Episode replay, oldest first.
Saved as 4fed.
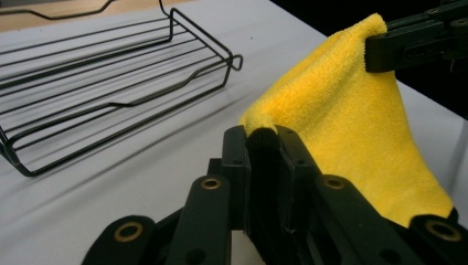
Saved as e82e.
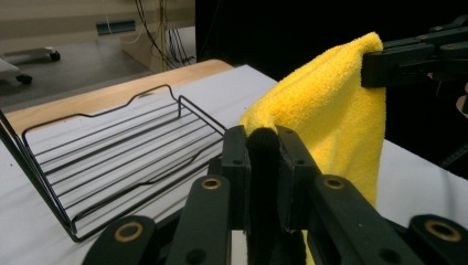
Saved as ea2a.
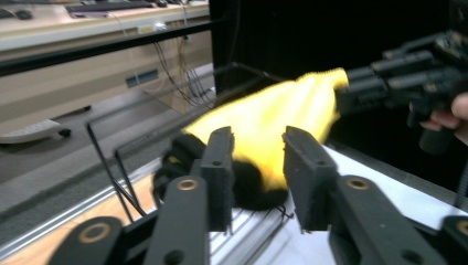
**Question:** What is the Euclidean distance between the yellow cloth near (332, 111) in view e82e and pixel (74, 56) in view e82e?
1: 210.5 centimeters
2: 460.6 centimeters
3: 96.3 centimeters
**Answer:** 1

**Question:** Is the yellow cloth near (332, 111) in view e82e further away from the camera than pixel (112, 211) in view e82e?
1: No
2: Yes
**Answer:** 1

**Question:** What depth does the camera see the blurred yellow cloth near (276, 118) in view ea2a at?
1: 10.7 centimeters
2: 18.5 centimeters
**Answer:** 2

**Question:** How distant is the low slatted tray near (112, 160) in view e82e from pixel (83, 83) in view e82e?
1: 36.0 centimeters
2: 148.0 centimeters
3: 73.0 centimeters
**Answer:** 2

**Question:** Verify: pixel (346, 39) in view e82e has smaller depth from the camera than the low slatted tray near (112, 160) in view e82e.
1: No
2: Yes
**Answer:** 1

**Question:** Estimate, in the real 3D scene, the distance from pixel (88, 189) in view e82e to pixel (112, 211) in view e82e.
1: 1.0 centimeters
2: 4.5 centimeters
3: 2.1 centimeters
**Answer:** 2

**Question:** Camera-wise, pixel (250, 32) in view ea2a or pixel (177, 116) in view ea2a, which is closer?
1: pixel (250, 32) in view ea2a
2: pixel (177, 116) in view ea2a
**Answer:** 1

